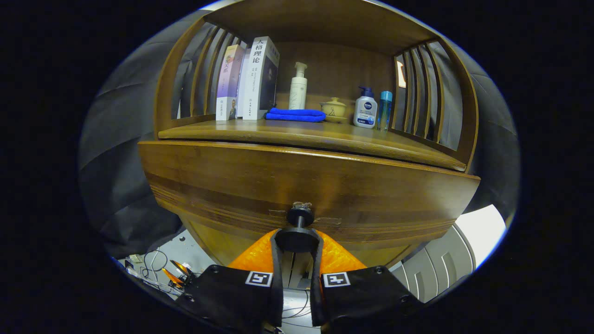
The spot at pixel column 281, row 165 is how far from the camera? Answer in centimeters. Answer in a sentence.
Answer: From the viewpoint of this photo, the spot at pixel column 281, row 165 is 13.4 cm away.
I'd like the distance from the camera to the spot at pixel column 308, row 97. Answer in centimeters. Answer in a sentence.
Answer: The range from the camera to the spot at pixel column 308, row 97 is 42.9 cm.
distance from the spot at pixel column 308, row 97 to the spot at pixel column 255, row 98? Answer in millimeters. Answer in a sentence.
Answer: The estimated distance from the spot at pixel column 255, row 98 to the spot at pixel column 308, row 97 is 221 mm.
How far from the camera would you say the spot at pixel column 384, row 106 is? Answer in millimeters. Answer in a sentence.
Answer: The depth of the spot at pixel column 384, row 106 is 340 mm.
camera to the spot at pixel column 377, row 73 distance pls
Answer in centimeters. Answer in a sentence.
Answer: Relative to the camera, the spot at pixel column 377, row 73 sits at a depth of 35.7 cm.
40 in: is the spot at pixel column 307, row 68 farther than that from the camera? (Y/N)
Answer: N.
